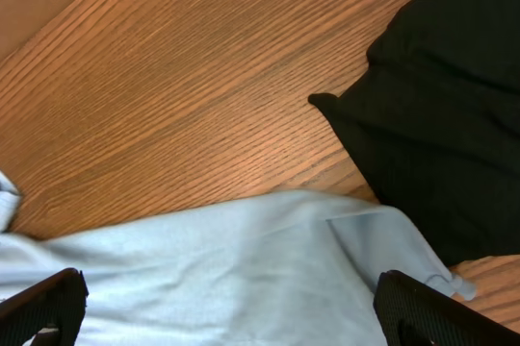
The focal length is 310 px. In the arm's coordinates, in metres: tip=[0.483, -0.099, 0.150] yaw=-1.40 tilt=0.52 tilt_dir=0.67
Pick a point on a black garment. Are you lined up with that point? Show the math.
Black garment: pixel (435, 119)
Spot straight below the gripper: (282, 221)
Error right in the image: about 0.103 m
Error up in the image: about 0.075 m
Image right, in the arm's axes = (cos(yaw), sin(yaw)) = (cos(-1.40), sin(-1.40)) = (0.170, -0.985)
Image up, in the arm's axes = (-sin(yaw), cos(yaw)) = (0.985, 0.170)
Move = error right * image right + error up * image up = 0.103 * (0.170, -0.985) + 0.075 * (0.985, 0.170) = (0.091, -0.089) m
New position = tip + move = (0.483, -0.099) + (0.091, -0.089) = (0.574, -0.188) m
Distance to move = sqrt(0.091^2 + (-0.089)^2) = 0.127 m
Lined up (within 0.02 m)? 0.127 >= 0.02, so no
